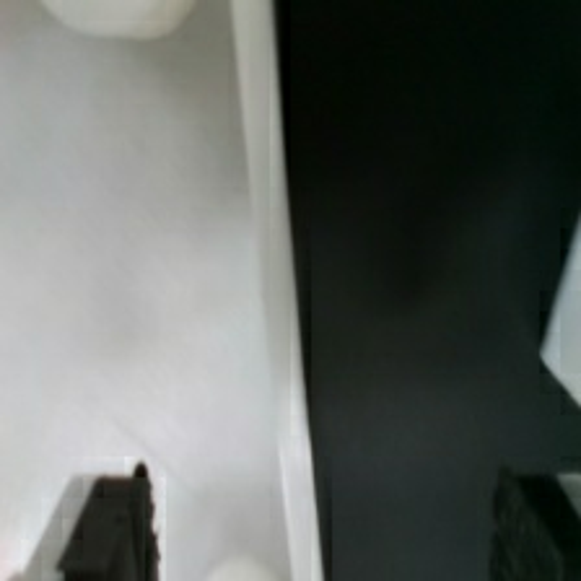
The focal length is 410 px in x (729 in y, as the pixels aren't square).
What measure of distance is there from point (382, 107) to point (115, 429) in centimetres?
8.7

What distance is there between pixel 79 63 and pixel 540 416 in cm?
13.5

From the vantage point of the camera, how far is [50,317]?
10.7 centimetres

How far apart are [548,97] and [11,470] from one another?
6.09 inches

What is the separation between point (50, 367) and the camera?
0.110 meters

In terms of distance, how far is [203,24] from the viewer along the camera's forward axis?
0.314 feet

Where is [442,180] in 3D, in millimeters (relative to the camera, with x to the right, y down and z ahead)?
(38, -15, 106)

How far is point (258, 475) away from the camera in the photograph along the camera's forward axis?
0.119 metres

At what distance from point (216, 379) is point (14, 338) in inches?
2.08

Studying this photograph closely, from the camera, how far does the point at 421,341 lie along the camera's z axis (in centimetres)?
11.4

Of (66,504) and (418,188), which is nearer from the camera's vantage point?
(66,504)

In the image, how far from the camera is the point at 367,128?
103mm

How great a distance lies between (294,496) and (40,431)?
71 mm

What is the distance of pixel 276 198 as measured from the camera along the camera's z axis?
10.5 cm

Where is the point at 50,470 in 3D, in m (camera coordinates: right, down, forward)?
(-0.069, 0.029, 0.115)

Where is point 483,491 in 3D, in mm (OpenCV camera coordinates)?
(57, 35, 124)

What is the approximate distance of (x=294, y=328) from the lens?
112mm

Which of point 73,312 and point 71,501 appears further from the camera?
point 73,312

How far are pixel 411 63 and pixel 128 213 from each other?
0.241 feet

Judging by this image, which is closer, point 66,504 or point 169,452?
point 66,504

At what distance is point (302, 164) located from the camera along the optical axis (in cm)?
10.4
